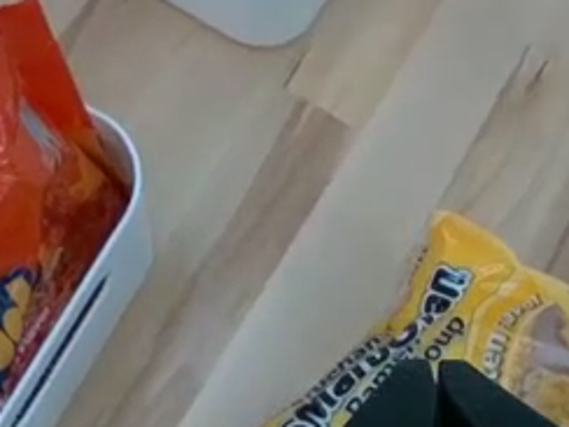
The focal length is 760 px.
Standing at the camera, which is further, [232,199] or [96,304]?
[232,199]

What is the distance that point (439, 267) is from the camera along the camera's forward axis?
0.28m

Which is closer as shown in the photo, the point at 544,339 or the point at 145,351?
the point at 544,339

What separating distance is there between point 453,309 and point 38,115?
15.5 cm

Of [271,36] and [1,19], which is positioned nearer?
[1,19]

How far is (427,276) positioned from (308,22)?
129 mm

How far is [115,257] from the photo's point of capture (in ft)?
0.83

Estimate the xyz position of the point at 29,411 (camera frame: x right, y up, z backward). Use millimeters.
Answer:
(-81, -64, -246)

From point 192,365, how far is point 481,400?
225 millimetres

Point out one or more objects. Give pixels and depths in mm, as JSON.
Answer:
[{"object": "yellow packet", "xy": [453, 341], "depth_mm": 274}]

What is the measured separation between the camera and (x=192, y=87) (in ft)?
1.10

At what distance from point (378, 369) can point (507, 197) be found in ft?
0.34

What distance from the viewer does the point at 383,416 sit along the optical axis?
0.274ft

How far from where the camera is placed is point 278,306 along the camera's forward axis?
0.31 metres

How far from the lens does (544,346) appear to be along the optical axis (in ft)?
0.90

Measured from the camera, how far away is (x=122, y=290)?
28.8 centimetres

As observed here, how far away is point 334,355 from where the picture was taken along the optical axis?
30.2 cm

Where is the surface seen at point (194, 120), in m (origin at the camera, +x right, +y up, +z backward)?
(-0.037, 0.039, -0.331)
